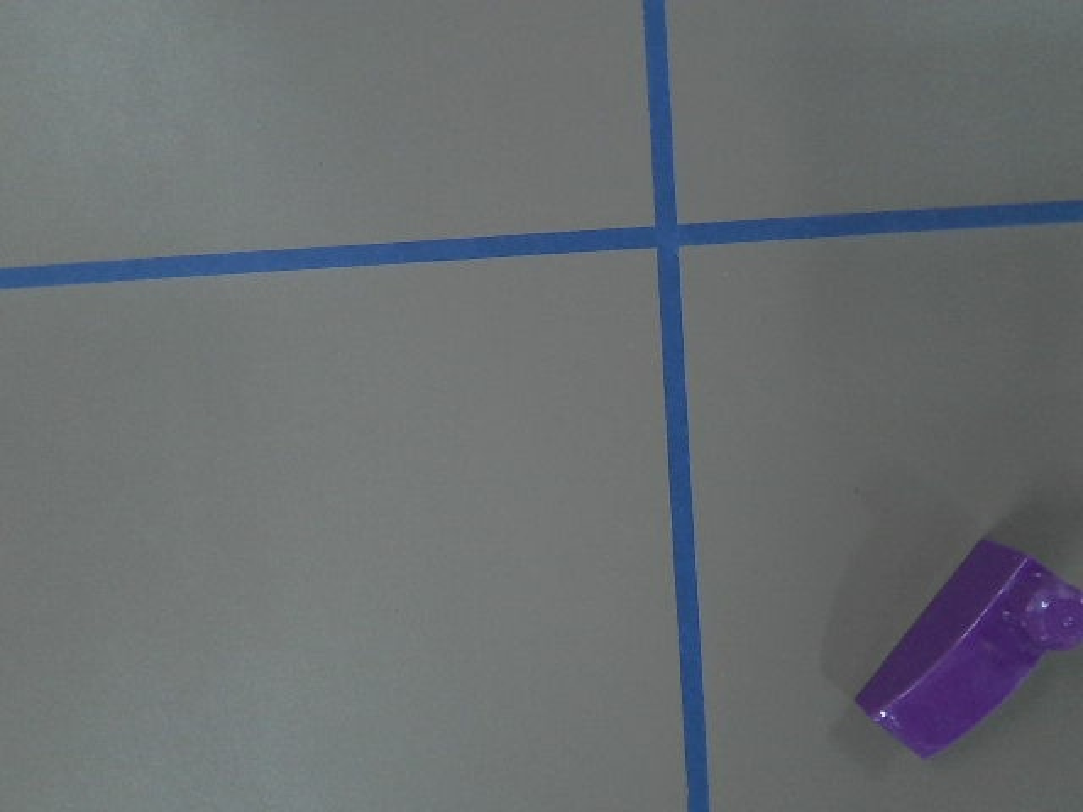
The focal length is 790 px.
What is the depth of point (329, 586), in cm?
36.7
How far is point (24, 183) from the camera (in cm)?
37.1
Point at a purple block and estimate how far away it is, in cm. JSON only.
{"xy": [975, 652], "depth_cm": 32.4}
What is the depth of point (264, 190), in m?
0.37
